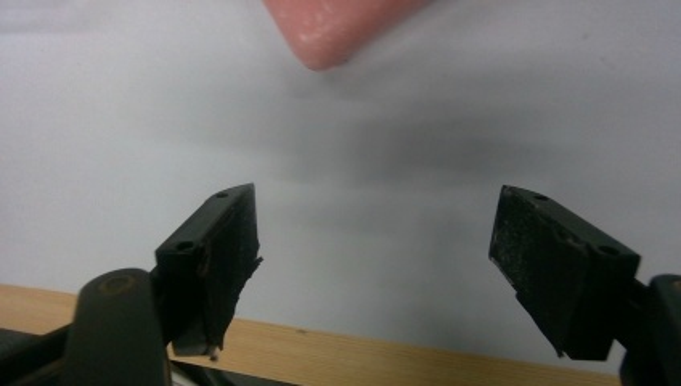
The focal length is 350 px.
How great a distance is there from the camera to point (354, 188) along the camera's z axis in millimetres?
143

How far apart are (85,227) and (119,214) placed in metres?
0.022

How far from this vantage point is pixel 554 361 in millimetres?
142

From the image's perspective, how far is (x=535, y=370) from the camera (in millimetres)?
147

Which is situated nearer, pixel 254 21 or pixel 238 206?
pixel 238 206

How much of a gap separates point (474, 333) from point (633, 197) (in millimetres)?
78

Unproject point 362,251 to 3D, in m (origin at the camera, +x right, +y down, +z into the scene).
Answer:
(0.009, 0.025, 0.148)

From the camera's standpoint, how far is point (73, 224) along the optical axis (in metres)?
0.175

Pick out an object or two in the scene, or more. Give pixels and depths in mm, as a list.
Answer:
- soap (338, 24): 103 mm

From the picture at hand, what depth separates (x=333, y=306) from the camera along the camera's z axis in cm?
15.6

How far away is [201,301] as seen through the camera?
68 mm

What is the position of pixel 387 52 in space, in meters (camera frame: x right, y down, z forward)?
(0.018, -0.052, 0.130)

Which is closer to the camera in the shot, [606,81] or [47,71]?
[606,81]

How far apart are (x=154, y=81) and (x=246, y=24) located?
4.8 centimetres

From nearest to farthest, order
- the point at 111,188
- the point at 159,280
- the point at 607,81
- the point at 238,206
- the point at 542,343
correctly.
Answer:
the point at 159,280 < the point at 238,206 < the point at 607,81 < the point at 542,343 < the point at 111,188

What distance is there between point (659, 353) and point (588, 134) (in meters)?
0.090

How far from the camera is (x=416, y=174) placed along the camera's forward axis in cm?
13.7

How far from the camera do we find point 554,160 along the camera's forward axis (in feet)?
0.415
